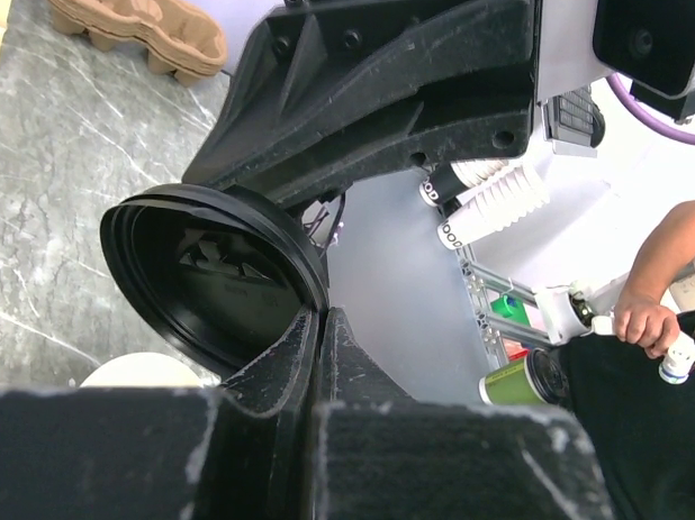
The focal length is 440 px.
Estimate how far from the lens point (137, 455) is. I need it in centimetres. about 3.1 centimetres
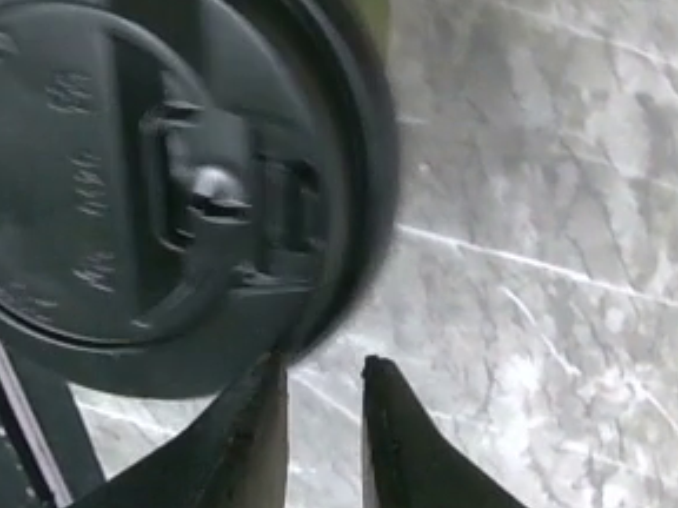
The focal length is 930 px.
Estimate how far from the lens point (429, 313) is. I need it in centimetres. about 31.6 centimetres
